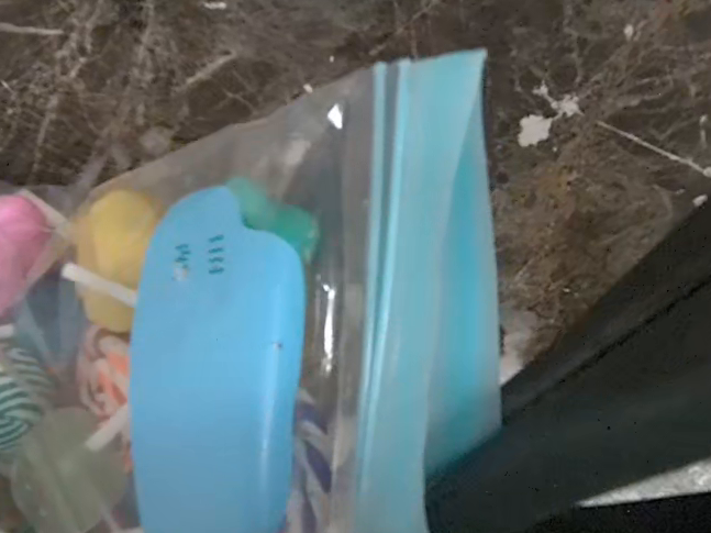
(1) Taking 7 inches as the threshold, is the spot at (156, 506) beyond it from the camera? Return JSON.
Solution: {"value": false}
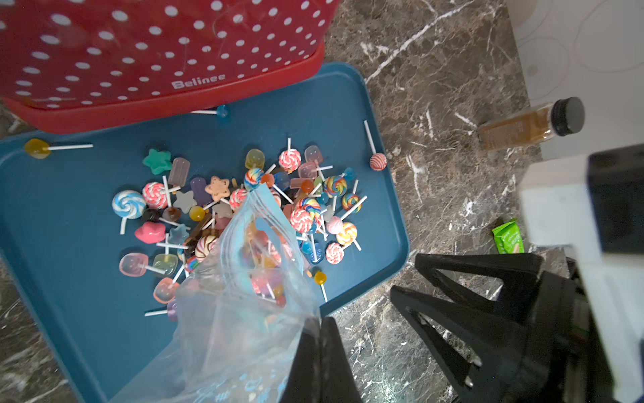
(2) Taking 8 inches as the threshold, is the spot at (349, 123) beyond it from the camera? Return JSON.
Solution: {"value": true}
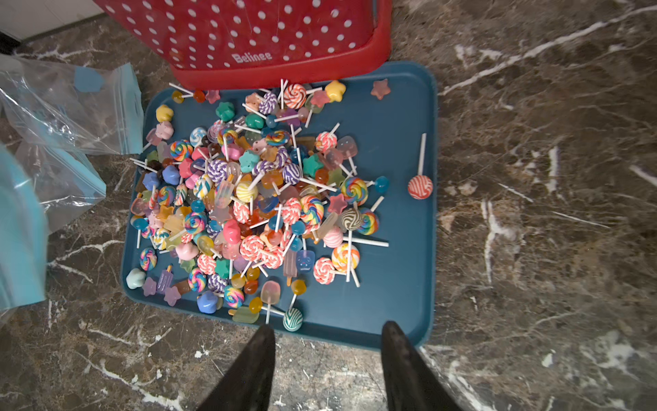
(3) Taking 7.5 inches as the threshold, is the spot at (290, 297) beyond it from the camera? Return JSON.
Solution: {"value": true}
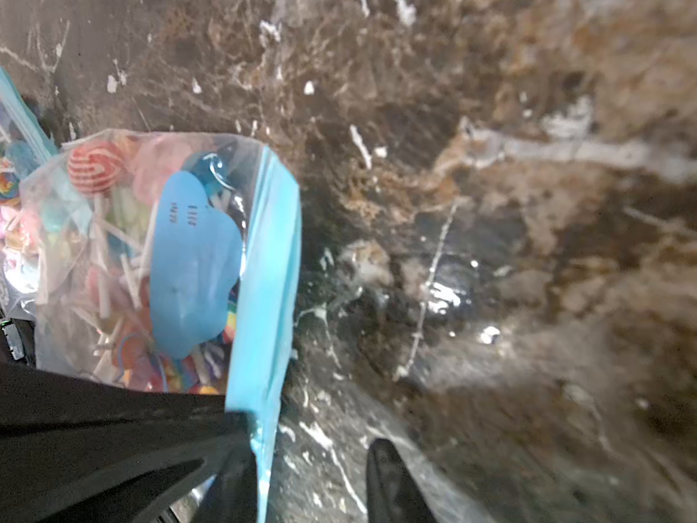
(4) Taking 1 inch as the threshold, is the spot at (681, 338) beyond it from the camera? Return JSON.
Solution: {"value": true}
